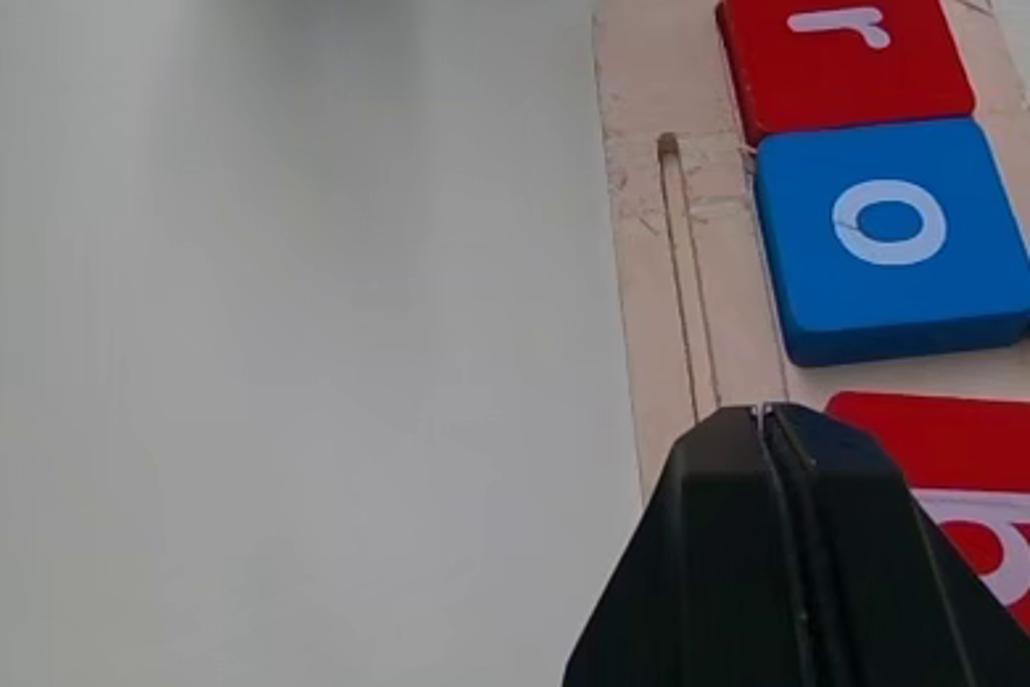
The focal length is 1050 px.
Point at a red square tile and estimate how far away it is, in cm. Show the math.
Position in the image: (843, 46)
Edge pixels: (733, 62), (948, 32)
Size in pixels = √((948 - 733)² + (62 - 32)²) = 217 px
Real size ≈ 3.2 cm
Distance from the camera = focal length · real size / size in pixels = 1050 · 3.2 / 217 = 15.5 cm
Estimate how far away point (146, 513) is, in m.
0.13
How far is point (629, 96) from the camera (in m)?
0.15
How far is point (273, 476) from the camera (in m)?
0.13
